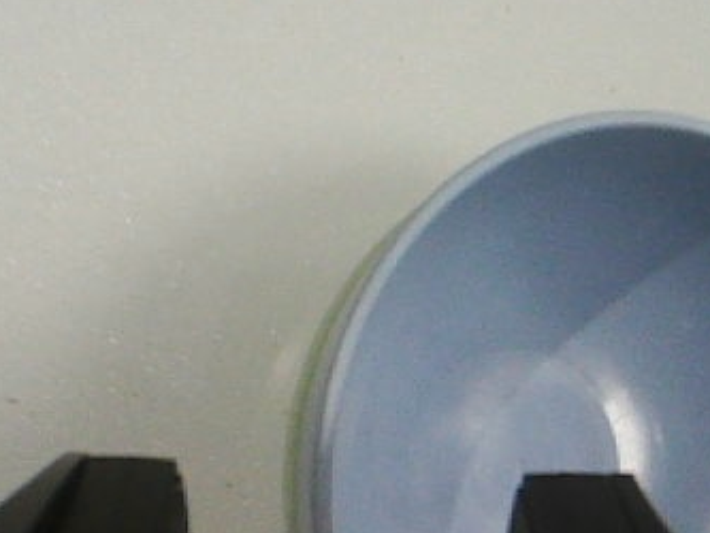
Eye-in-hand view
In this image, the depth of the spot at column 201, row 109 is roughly 0.262 m.
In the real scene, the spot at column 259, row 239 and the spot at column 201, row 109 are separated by 0.036 m, point to point.
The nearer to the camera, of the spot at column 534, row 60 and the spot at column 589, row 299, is the spot at column 589, row 299.
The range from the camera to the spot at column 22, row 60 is 0.257 m.
